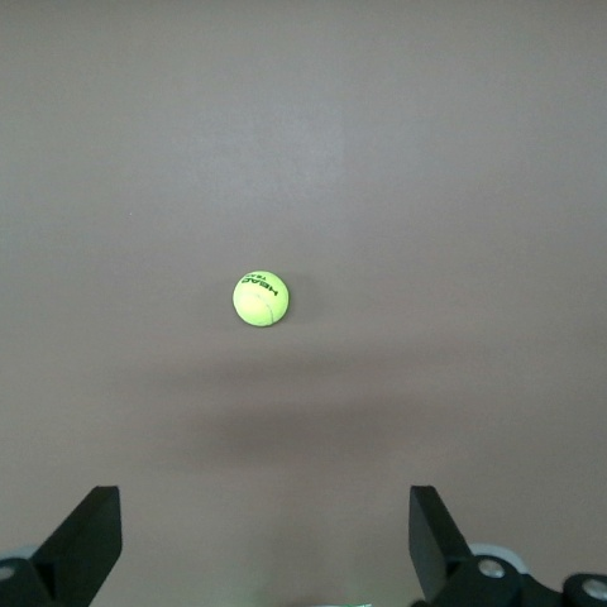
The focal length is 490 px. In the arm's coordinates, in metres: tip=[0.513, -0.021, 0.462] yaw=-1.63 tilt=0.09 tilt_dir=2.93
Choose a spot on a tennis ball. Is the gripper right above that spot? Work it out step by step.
Tennis ball: pixel (261, 291)
Where the gripper would land: (294, 293)
Gap right in the picture: about -0.038 m
Gap up in the picture: about 0.011 m
Picture right, in the arm's axes = (cos(yaw), sin(yaw)) = (cos(-1.63), sin(-1.63)) = (-0.059, -0.998)
Picture up, in the arm's axes = (-sin(yaw), cos(yaw)) = (0.998, -0.059)
Move = gap right * picture right + gap up * picture up = -0.038 * (-0.059, -0.998) + 0.011 * (0.998, -0.059) = (0.013, 0.037) m
Goal = tip + move = (0.513, -0.021) + (0.013, 0.037) = (0.526, 0.016) m
Length of the move = sqrt(0.013^2 + 0.037^2) = 0.039 m
Lined up (within 0.02 m)? 0.039 >= 0.02, so no
